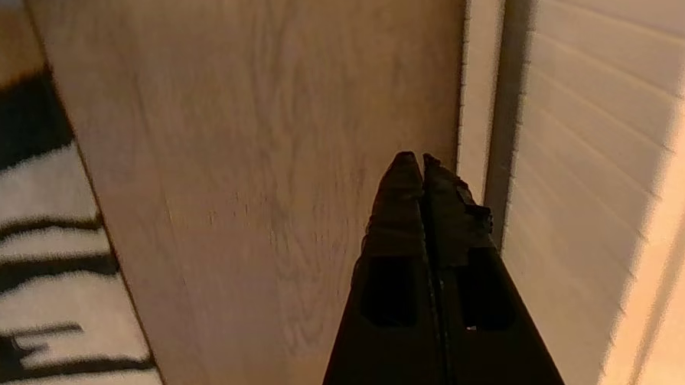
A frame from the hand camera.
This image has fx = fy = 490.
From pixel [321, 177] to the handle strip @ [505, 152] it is 33.9 cm.
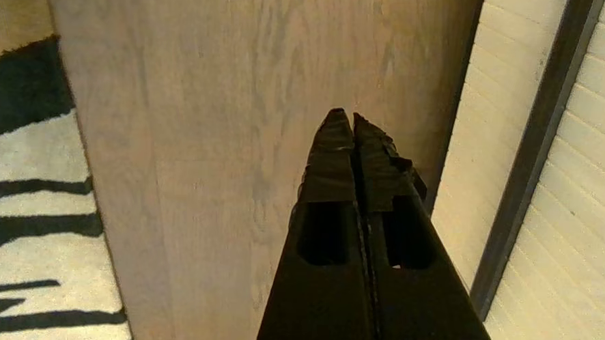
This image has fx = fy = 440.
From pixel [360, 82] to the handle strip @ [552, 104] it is 29.6 cm.
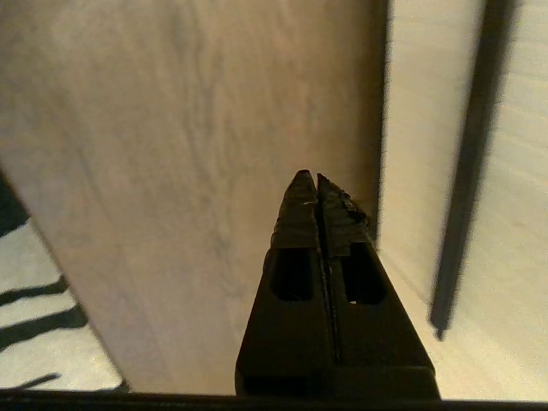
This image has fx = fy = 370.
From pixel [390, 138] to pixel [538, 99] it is 19.6 cm.
